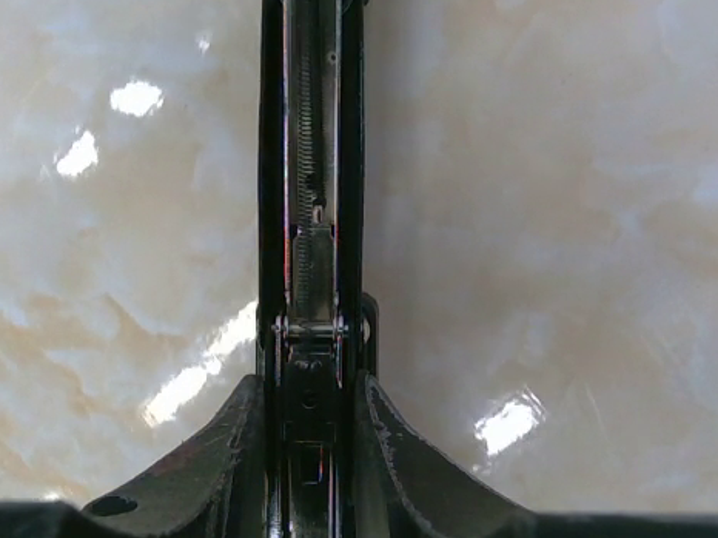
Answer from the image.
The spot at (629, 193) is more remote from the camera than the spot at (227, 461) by 6.7 cm.
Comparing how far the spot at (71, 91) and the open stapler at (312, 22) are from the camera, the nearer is the open stapler at (312, 22).
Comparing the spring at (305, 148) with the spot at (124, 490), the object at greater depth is the spring at (305, 148).
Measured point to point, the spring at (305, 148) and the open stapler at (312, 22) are 2.7 cm apart.
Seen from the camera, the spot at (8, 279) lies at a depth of 17.4 cm.
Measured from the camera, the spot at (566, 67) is 15.3 cm away.
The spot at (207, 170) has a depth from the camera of 16.5 cm.
